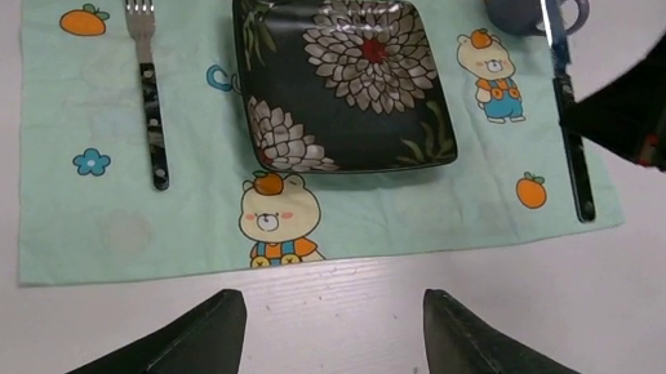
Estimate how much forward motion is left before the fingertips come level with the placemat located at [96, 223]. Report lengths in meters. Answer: 0.171
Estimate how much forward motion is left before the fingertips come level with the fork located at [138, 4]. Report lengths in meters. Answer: 0.373
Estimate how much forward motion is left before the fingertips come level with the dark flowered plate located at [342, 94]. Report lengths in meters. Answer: 0.328
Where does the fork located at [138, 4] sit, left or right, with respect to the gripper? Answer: left
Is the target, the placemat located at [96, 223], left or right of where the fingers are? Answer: left
